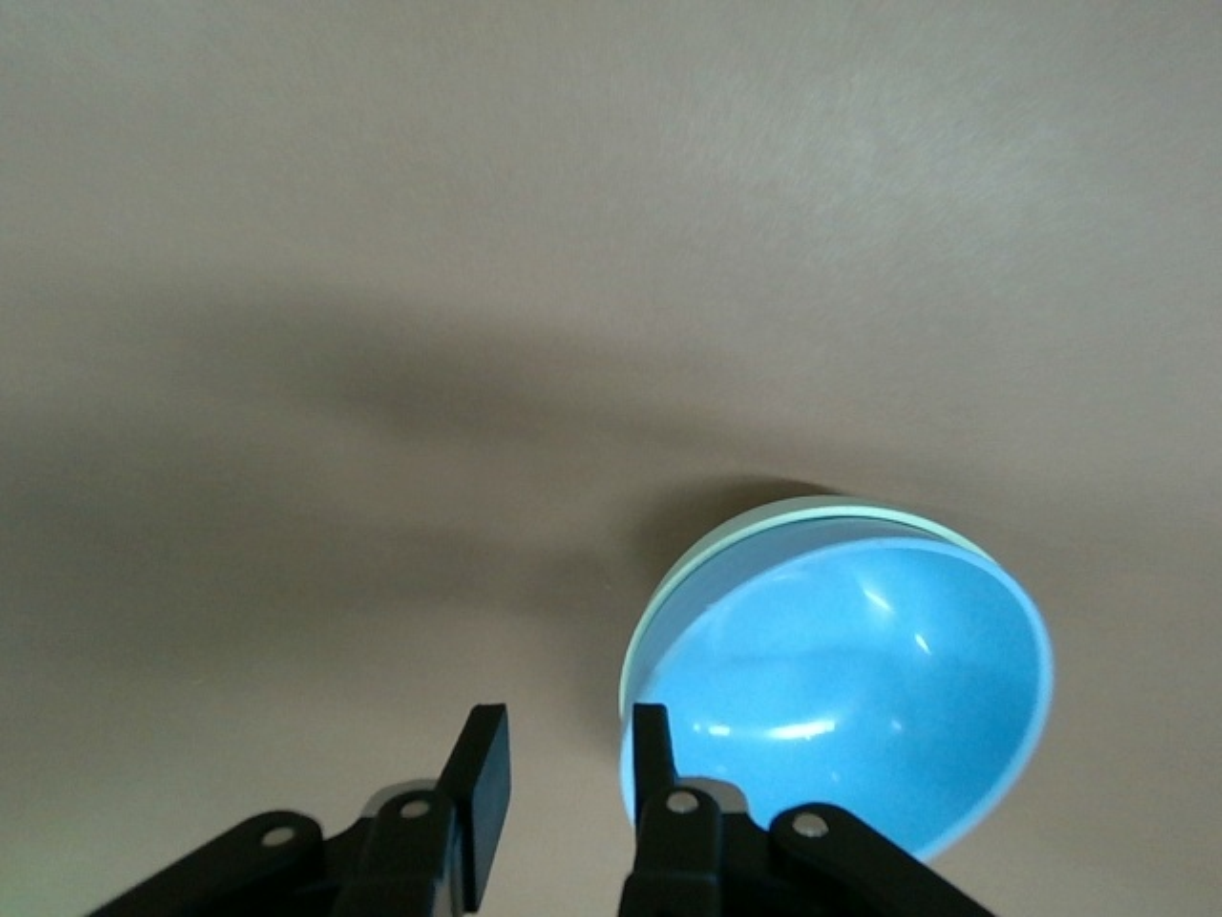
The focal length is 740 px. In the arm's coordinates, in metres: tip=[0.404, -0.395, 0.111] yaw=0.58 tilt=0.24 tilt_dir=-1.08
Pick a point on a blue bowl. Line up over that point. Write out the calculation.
Blue bowl: at (837, 654)
Where the gripper would land: (595, 528)
Gap right in the picture ≈ 0.088 m
Gap up in the picture ≈ -0.041 m
Picture right, in the arm's axes = (cos(yaw), sin(yaw)) = (cos(0.58), sin(0.58)) = (0.836, 0.548)
Picture up, in the arm's axes = (-sin(yaw), cos(yaw)) = (-0.548, 0.836)
Move = gap right × picture right + gap up × picture up = 0.088 × (0.836, 0.548) + (-0.041) × (-0.548, 0.836) = (0.096, 0.014) m
Target = tip + move = (0.404, -0.395) + (0.096, 0.014) = (0.500, -0.381) m
Length of the move = √(0.096² + 0.014²) = 0.097 m
Lined up already (within 0.02 m)? 0.097 ≥ 0.02, so no
